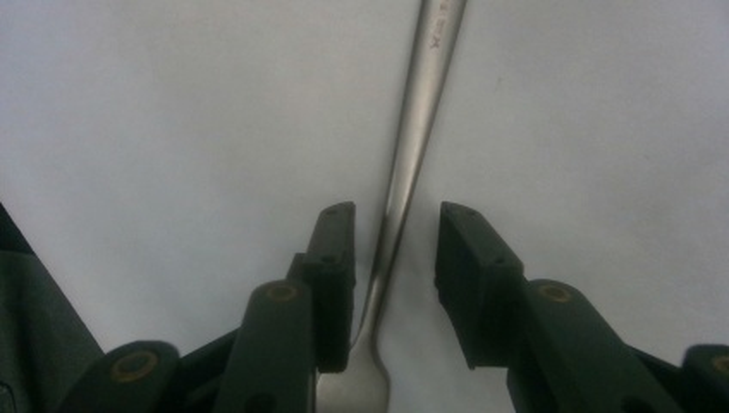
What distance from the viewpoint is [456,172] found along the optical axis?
11.3 cm

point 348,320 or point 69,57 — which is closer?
point 348,320

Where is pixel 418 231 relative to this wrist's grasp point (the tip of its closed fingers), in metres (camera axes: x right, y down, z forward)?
(0.008, 0.001, 0.003)

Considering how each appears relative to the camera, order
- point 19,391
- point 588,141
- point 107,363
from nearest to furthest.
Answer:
point 107,363, point 588,141, point 19,391

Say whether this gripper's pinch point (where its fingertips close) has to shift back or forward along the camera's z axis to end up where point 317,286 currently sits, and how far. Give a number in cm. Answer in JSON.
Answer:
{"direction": "back", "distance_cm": 4.1}

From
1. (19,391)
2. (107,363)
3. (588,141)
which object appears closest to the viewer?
(107,363)

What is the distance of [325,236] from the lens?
8.1 centimetres

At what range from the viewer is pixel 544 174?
112 millimetres

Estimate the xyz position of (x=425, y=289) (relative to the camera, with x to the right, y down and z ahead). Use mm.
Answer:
(19, 26, 116)

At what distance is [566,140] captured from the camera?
111 millimetres

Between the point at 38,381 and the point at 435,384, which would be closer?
the point at 435,384

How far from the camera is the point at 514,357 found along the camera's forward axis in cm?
6.7

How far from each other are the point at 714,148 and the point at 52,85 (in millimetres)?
203

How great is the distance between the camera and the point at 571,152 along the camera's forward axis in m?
0.111

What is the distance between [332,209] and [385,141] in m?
0.026

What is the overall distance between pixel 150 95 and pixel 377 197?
78 millimetres

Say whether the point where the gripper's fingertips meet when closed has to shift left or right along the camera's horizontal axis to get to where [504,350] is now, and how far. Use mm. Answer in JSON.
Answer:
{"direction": "right", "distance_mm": 18}

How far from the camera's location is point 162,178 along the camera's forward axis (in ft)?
0.388

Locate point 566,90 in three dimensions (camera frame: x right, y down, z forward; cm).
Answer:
(6.0, -3.4, 11.0)

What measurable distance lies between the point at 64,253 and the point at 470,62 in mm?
143

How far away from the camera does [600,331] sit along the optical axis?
0.184 feet

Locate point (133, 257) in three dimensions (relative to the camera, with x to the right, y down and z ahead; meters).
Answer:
(-0.075, 0.016, 0.121)

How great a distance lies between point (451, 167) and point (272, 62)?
0.063m

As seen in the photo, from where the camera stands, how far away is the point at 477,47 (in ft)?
0.362

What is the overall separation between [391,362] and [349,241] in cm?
5.6

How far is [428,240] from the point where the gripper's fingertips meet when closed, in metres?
0.012

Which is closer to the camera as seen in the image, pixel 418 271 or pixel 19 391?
pixel 418 271
